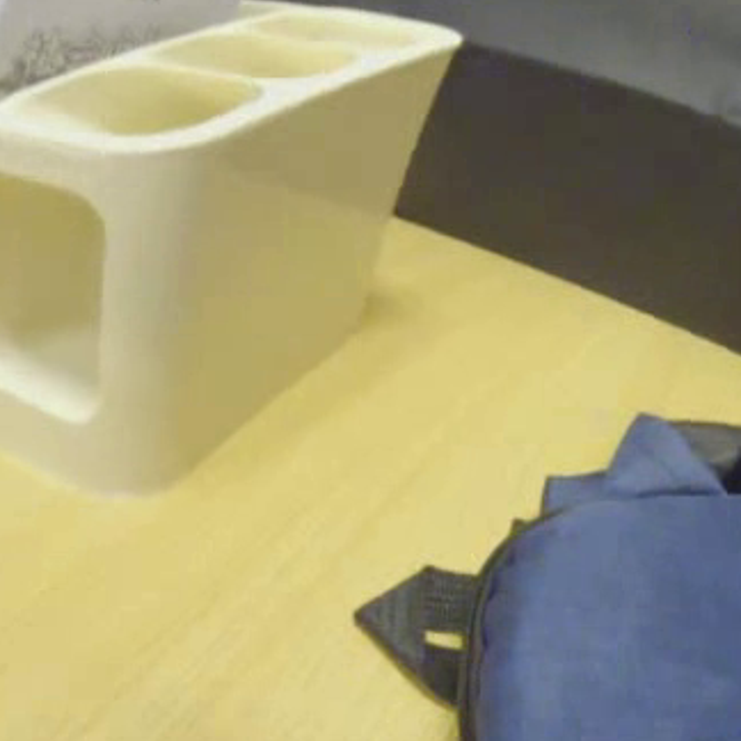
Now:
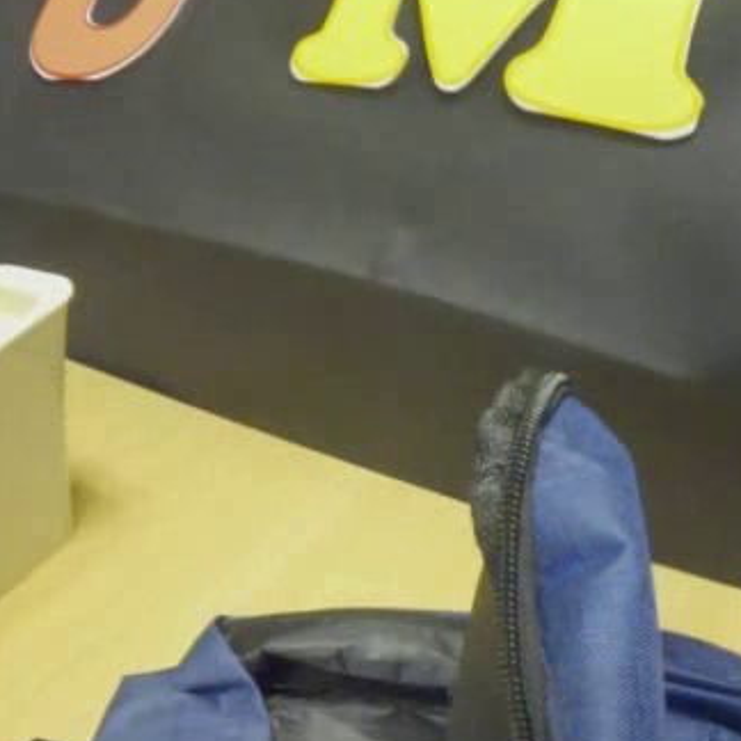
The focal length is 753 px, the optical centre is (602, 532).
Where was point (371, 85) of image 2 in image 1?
out of view
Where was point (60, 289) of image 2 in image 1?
[441, 35]
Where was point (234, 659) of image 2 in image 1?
[695, 462]
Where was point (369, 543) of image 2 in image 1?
[685, 387]
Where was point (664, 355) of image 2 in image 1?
out of view
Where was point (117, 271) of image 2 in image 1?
hidden
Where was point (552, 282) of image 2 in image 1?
out of view
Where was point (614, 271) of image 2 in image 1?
out of view
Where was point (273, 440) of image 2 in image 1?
[542, 275]
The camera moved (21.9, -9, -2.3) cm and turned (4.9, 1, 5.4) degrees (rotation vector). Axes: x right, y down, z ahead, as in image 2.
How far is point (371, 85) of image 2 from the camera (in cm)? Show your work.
In image 1: out of view, so can't triangulate
Depth ≈ 47.9 cm
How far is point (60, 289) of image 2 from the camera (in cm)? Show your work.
In image 1: (441, 35)
Lens distortion: too large to triangulate
Depth ≈ 35.1 cm
